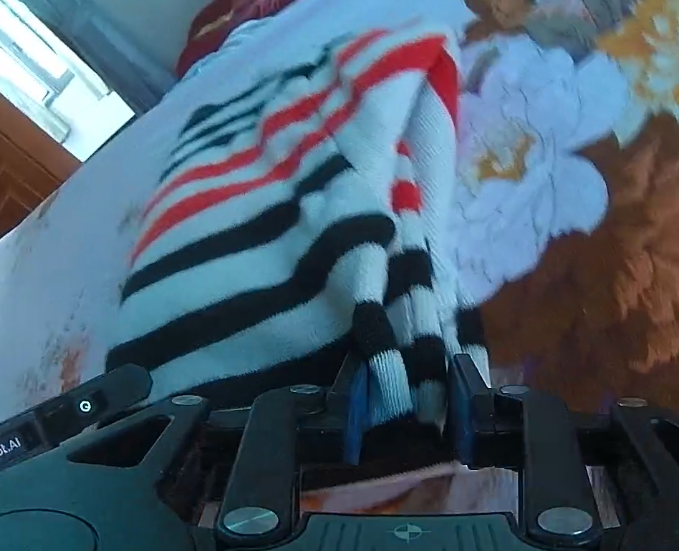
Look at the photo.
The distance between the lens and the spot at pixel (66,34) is 179.7 centimeters.
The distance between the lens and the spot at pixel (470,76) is 28.8 centimeters.
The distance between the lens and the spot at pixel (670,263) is 15.9 centimeters.
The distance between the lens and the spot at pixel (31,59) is 370.3 centimeters.
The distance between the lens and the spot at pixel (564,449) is 7.0 centimeters.
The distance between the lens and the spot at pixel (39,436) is 18.9 centimeters.
